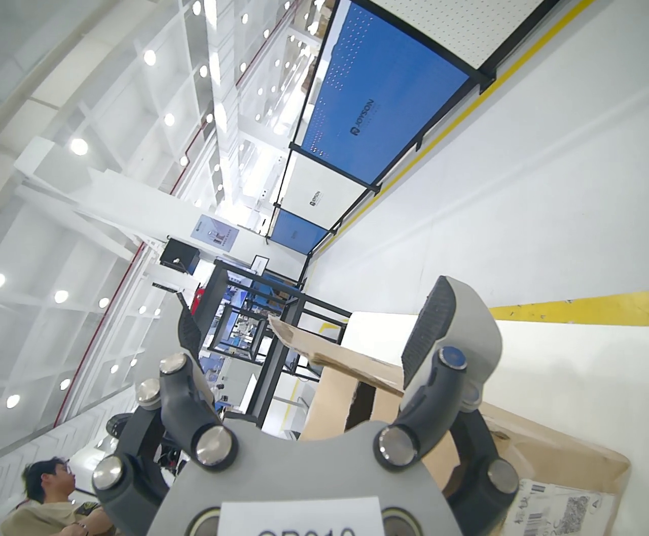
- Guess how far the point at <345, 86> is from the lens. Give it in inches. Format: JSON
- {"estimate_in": 74.4}
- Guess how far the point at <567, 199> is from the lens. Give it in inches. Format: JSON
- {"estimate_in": 32.6}
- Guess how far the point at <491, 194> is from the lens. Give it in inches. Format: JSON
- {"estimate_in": 47.1}
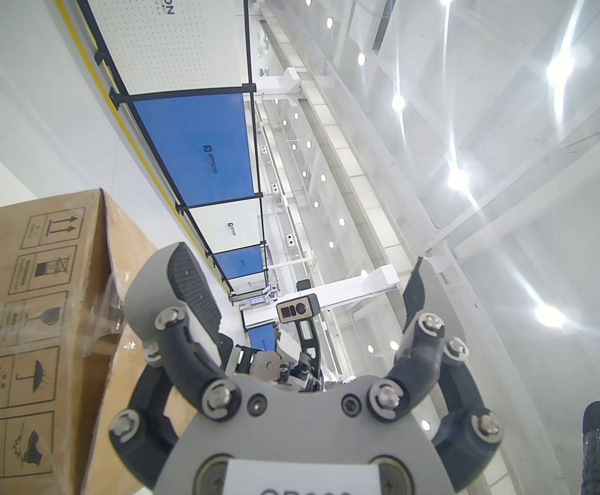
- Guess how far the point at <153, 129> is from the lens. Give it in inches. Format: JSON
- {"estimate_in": 80.7}
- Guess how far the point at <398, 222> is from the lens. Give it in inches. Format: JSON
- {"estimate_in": 339.1}
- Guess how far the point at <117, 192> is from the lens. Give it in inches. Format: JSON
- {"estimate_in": 63.3}
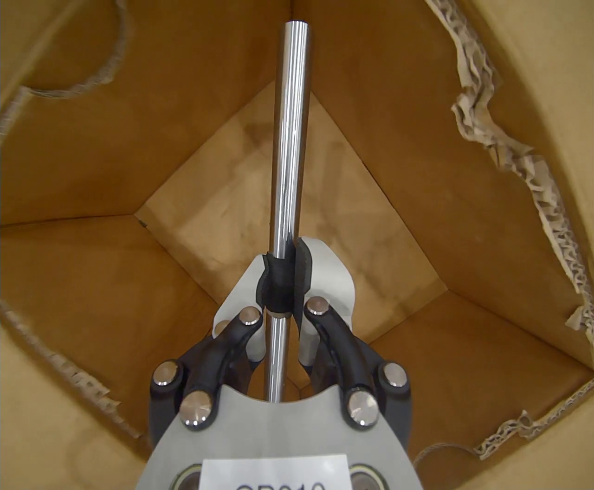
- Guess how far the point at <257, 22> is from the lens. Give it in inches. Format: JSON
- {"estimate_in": 4.9}
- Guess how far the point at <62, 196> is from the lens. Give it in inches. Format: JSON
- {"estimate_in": 5.6}
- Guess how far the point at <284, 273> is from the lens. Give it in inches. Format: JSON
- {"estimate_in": 4.8}
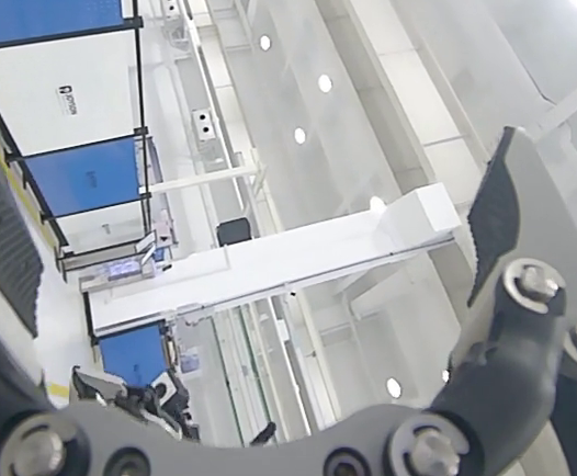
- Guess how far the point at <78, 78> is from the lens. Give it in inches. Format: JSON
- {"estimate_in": 132.6}
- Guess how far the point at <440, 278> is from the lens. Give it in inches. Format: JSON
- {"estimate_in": 355.6}
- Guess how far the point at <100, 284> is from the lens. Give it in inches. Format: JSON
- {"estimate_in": 294.0}
